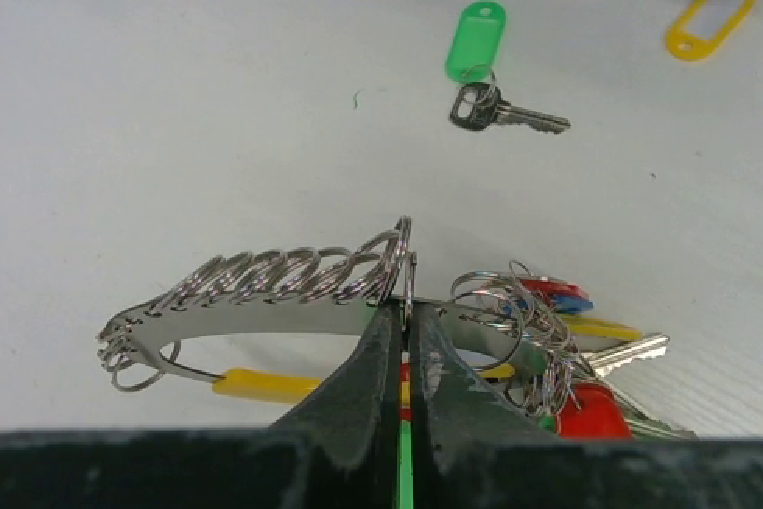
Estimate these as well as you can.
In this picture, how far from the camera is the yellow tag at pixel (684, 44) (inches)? 10.5 in
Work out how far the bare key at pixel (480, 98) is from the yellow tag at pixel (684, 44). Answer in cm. 9.2 cm
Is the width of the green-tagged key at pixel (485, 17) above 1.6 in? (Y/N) N
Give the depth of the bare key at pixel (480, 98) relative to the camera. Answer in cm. 27.1 cm
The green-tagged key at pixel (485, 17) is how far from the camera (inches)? 11.3 in
